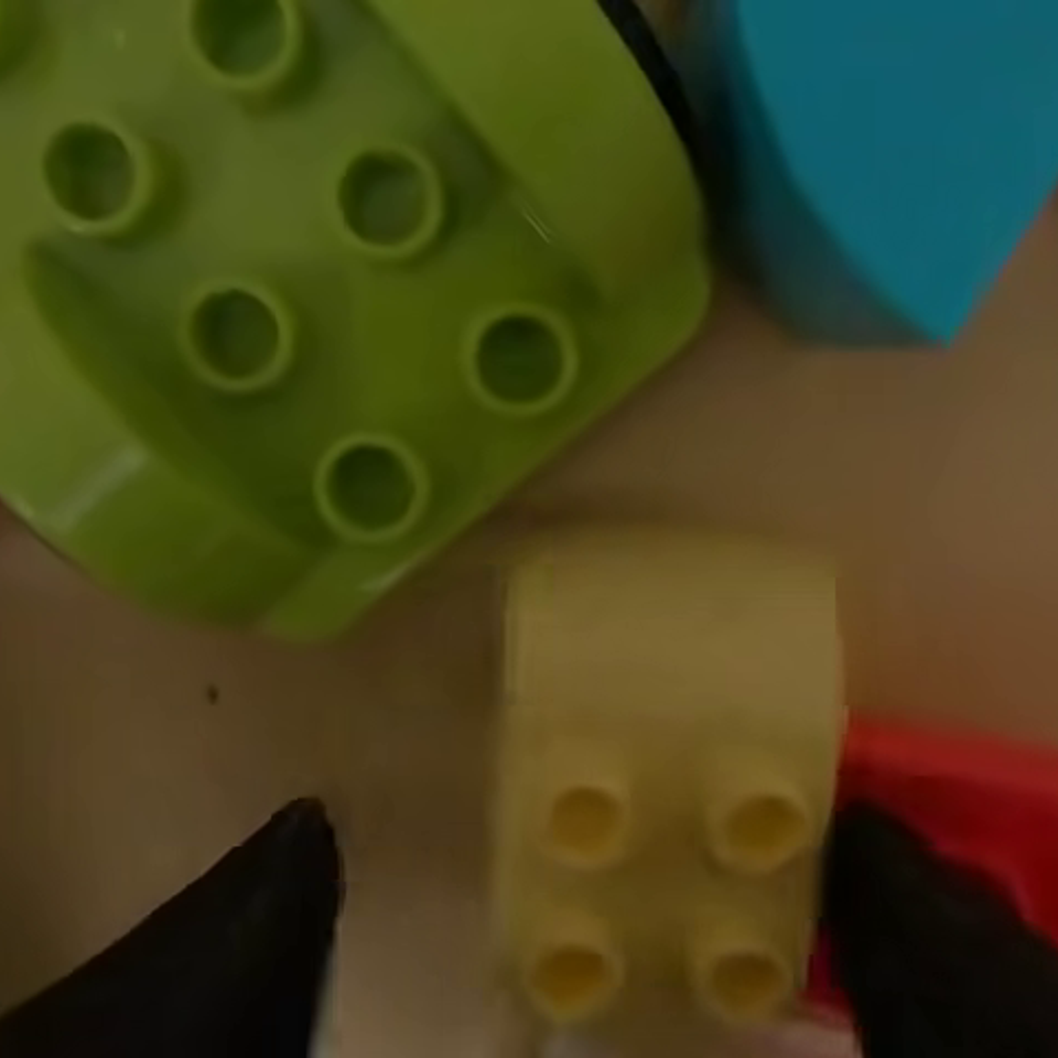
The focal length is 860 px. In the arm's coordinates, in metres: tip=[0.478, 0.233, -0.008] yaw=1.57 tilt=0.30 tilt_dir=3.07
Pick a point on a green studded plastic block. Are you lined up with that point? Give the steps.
Green studded plastic block: pixel (298, 285)
Where the gripper would land: (576, 849)
Offset right in the picture ~ -0.023 m
Offset up in the picture ~ 0.058 m
Picture right, in the arm's axes = (cos(yaw), sin(yaw)) = (cos(1.57), sin(1.57)) = (0.001, 1.000)
Picture up, in the arm's axes = (-sin(yaw), cos(yaw)) = (-1.000, 0.001)
Move = offset right * picture right + offset up * picture up = -0.023 * (0.001, 1.000) + 0.058 * (-1.000, 0.001) = (-0.058, -0.023) m
Target = tip + move = (0.478, 0.233) + (-0.058, -0.023) = (0.420, 0.210) m
Length of the move = sqrt((-0.058)**2 + (-0.023)**2) = 0.062 m
Lined up (within 0.02 m)? 0.062 >= 0.02, so no
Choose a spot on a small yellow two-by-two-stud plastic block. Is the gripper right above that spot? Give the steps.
Small yellow two-by-two-stud plastic block: pixel (666, 662)
Where the gripper would land: (576, 849)
Offset right in the picture ~ 0.008 m
Offset up in the picture ~ 0.025 m
Picture right, in the arm's axes = (cos(yaw), sin(yaw)) = (cos(1.57), sin(1.57)) = (0.001, 1.000)
Picture up, in the arm's axes = (-sin(yaw), cos(yaw)) = (-1.000, 0.001)
Move = offset right * picture right + offset up * picture up = 0.008 * (0.001, 1.000) + 0.025 * (-1.000, 0.001) = (-0.025, 0.008) m
Target = tip + move = (0.478, 0.233) + (-0.025, 0.008) = (0.453, 0.241) m
Length of the move = sqrt((-0.025)**2 + 0.008**2) = 0.026 m
Lined up (within 0.02 m)? 0.026 >= 0.02, so no
